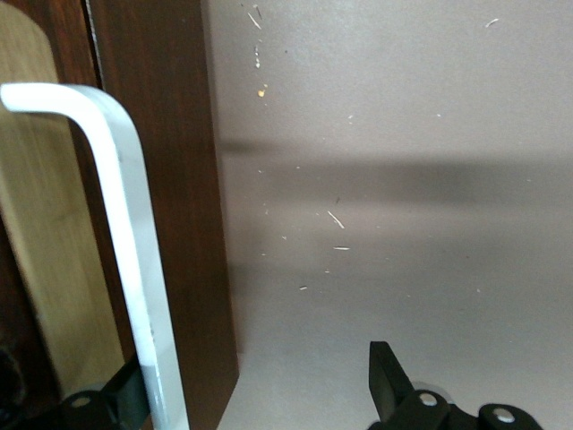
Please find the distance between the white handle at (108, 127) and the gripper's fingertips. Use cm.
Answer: 11.7 cm
